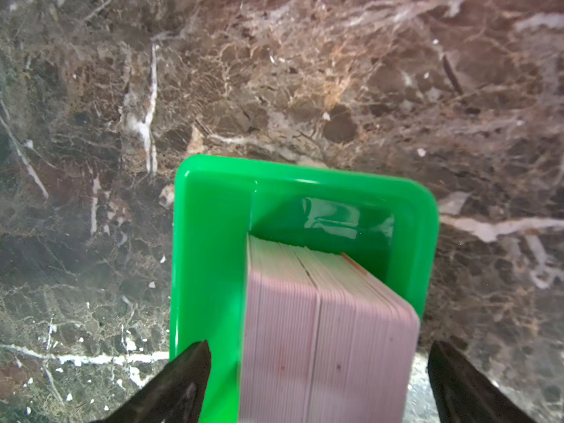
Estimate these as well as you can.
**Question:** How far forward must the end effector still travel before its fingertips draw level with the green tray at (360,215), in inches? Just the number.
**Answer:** 1.5

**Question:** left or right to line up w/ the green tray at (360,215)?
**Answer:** right

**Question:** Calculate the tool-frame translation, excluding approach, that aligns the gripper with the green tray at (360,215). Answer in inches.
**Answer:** 0.8 right, 1.5 up

